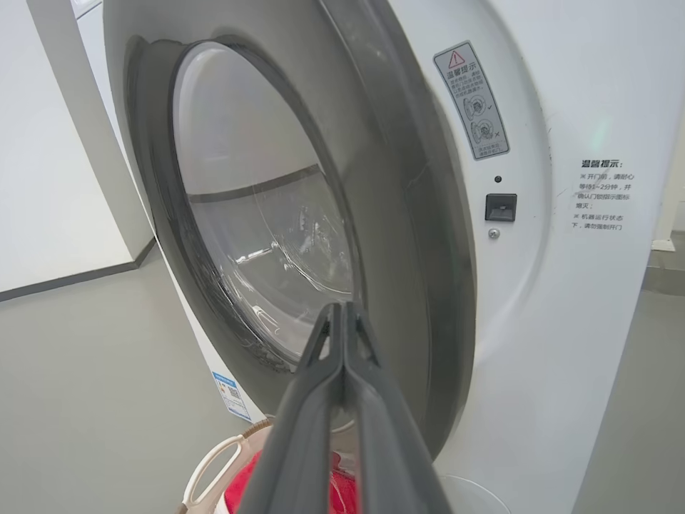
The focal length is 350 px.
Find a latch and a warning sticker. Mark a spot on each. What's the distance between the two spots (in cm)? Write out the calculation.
Latch: at (499, 207), depth ≈ 25.9 cm
Warning sticker: at (471, 100), depth ≈ 24.0 cm
Difference across the image ≈ 7.7 cm
Depth difference = 25.9 − 24.0 = 1.9 cm
Straight-line distance = √(difference across the image² + depth difference²) = √(7.7² + 1.9²) = 7.9 cm
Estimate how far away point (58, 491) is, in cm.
57.5
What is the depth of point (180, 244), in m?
0.441
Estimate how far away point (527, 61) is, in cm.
20.5
